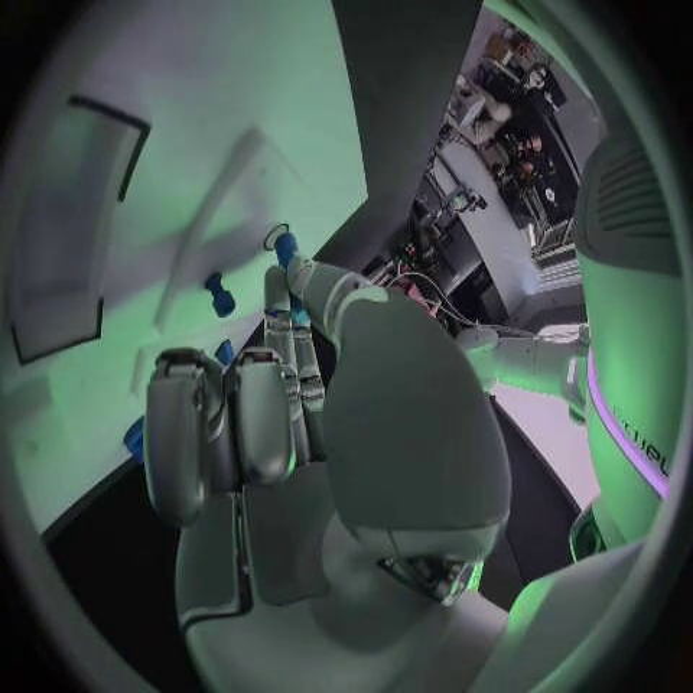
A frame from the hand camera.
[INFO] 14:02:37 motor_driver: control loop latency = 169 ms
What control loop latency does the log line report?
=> 169 ms
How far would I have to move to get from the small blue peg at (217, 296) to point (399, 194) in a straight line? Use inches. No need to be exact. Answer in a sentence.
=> The small blue peg at (217, 296) and point (399, 194) sit about 12 inches from each other.
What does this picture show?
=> A fisheye view of a robotic hand reaching over a pale table with small blue objects on it, with a cluttered workspace in the background.
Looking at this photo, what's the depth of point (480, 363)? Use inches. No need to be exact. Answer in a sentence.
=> The distance from the camera to point (480, 363) is 15 inches.
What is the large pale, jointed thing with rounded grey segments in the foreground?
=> A robotic hand
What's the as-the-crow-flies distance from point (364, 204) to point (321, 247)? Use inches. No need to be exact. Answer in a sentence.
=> As the crow flies, point (364, 204) to point (321, 247) is 3 inches.
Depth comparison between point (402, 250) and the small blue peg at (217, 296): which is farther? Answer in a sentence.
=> Of the pair point (402, 250) and the small blue peg at (217, 296), the one farther out is point (402, 250).
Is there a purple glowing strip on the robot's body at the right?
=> Yes, there is.
